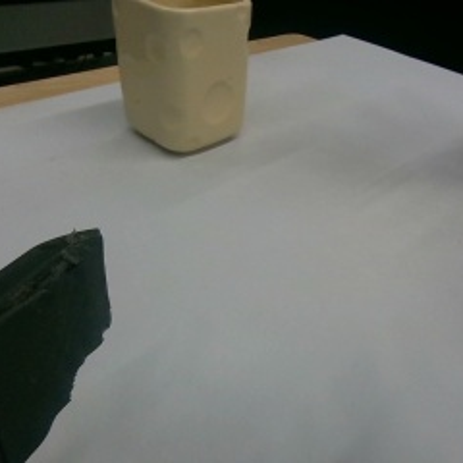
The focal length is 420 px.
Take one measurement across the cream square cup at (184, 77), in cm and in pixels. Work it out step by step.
Physical size ≈ 9.8 cm
Edges: (120, 77), (245, 77)
Size in the image = 245 - 120 = 125 px
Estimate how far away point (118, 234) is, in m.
0.260
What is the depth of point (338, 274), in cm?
25.3
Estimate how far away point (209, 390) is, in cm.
18.7
